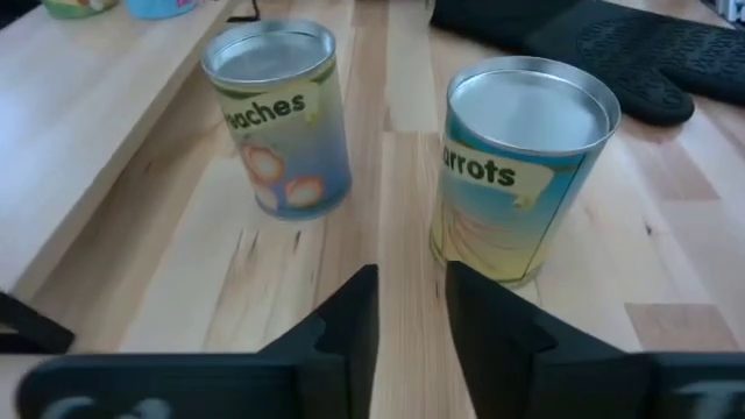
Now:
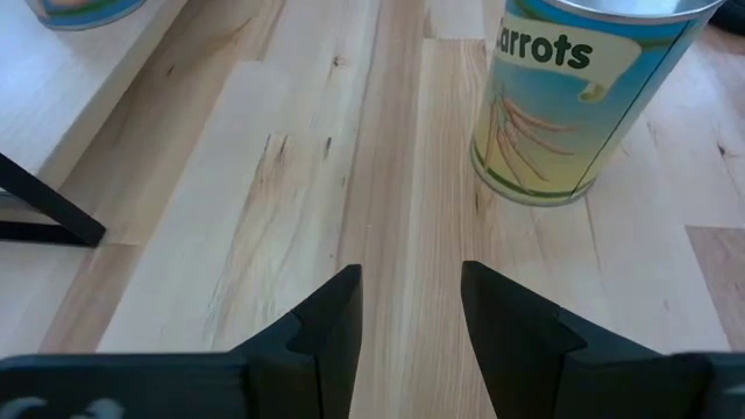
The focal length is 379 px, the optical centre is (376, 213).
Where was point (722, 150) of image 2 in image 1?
[649, 230]
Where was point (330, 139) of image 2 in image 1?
[299, 232]
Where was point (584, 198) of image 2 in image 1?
[534, 281]
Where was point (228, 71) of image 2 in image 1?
[203, 167]
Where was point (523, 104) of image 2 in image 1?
[466, 209]
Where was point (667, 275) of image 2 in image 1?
hidden
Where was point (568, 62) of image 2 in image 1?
[498, 180]
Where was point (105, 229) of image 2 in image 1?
[74, 335]
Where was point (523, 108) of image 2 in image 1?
[467, 212]
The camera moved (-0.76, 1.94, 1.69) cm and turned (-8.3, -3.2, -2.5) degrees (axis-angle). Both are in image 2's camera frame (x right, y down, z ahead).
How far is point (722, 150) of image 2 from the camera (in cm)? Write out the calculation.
Same point in image 1: (649, 230)
Lens distortion: small
Without the rotation = (649, 230) rotated by (8.3, 3.2, 2.5) degrees = (683, 187)
Parallax in x = 683 − 722 = -39 px
Pixels from centre = 683 − 376 = 307 px
Depth = (focal length × move right − pixels from centre × move ahead) ÷ parallax = (379 × (-0.76) − 307 × 1.69) ÷ (-39) = (-288.04 − 518.83) ÷ (-39) = -806.87 ÷ (-39) = 20.7 cm
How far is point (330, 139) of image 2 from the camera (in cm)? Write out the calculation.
Same point in image 1: (299, 232)
Lens distortion: small
Without the rotation = (299, 232) rotated by (8.3, 3.2, 2.5) degrees = (321, 174)
Parallax in y = 174 − 139 = 35 px
Pixels from centre = 174 − 213 = -39 px
Depth = (focal length × move down − pixels from centre × move ahead) ÷ parallax = (379 × 1.94 − (-39) × 1.69) ÷ 35 = (735.26 − (-65.91)) ÷ 35 = 801.17 ÷ 35 = 22.9 cm
